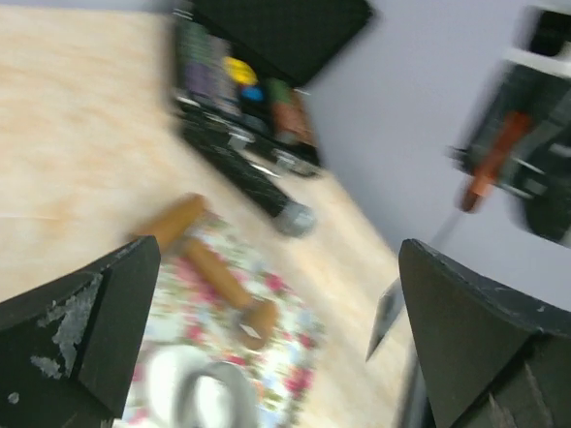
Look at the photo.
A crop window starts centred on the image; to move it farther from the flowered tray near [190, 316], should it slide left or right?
right
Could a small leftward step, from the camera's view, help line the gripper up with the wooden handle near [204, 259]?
yes
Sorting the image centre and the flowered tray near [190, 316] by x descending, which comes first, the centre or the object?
the centre
